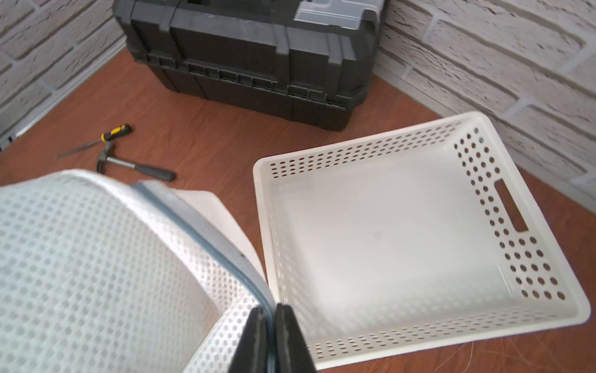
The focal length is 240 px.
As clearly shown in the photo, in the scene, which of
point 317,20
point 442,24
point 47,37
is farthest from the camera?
point 47,37

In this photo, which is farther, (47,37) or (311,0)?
(47,37)

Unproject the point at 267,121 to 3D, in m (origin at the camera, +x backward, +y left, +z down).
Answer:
(-0.468, 0.064, -0.119)

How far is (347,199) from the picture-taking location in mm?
418

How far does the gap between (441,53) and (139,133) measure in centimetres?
57.4

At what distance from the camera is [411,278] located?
38.3 centimetres

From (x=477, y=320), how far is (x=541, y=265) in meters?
0.10

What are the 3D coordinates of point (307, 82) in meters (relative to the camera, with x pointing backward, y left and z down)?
(-0.360, -0.012, -0.142)

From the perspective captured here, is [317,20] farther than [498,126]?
No

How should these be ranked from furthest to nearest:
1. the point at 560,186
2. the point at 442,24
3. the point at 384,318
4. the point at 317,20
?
the point at 560,186 → the point at 442,24 → the point at 384,318 → the point at 317,20

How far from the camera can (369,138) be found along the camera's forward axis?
375 mm

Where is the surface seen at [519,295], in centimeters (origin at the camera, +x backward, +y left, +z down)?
(-36.8, -29.6, 13.7)

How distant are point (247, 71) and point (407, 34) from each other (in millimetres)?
296

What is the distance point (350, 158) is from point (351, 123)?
8.5 cm

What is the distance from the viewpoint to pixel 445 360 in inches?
13.97

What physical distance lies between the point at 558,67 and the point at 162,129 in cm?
62.3

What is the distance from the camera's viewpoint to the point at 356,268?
0.39m

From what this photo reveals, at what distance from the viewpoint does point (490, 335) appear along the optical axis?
293 mm

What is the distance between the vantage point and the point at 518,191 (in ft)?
1.12

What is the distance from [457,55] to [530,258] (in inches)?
11.65

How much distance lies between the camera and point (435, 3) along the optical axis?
391mm

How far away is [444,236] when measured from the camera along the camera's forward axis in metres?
0.40
